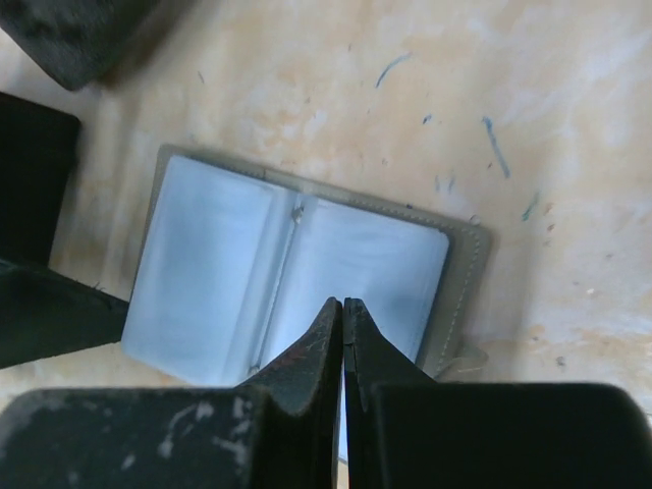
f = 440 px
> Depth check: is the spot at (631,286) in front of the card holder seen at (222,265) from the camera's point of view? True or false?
true
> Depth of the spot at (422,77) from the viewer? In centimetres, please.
roughly 17.2 centimetres
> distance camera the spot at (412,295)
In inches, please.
roughly 6.2 inches
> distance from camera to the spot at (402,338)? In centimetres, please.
roughly 16.0 centimetres
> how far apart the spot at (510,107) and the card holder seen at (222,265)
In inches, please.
roughly 5.1 inches
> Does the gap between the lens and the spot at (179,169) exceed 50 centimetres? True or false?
false
